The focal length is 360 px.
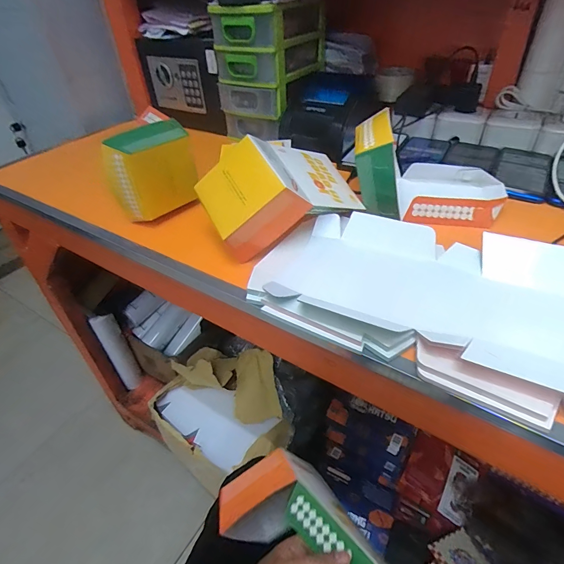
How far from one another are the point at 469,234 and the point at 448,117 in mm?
339

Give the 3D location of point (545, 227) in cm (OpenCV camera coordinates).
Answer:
(33.0, -6.8, 44.6)

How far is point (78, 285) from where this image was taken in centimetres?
86.5

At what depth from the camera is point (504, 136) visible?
0.62 m

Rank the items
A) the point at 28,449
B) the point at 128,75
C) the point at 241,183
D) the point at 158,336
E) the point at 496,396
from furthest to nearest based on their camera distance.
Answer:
the point at 28,449, the point at 158,336, the point at 128,75, the point at 241,183, the point at 496,396

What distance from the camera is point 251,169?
384mm

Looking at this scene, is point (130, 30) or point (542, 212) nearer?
point (542, 212)

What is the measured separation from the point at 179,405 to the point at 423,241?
0.75 m

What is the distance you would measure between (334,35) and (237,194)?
0.53 metres

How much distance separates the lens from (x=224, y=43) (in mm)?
634

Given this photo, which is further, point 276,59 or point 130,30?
point 130,30

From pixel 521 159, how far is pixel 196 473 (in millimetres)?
898

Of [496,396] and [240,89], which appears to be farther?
[240,89]

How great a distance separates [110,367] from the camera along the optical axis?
42.46 inches

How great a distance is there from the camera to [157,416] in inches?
33.86

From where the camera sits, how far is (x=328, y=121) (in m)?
0.63

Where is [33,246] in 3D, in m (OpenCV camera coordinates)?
(-0.499, -0.072, 0.712)

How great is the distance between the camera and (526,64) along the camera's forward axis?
62.4 cm

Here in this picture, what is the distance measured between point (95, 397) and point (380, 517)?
1.02 meters

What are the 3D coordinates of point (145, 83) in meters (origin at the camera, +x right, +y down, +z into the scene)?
(-0.319, -0.463, 0.830)

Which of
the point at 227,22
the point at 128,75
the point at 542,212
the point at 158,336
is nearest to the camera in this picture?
the point at 542,212

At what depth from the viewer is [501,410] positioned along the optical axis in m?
0.27

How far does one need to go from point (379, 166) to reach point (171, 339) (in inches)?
33.10
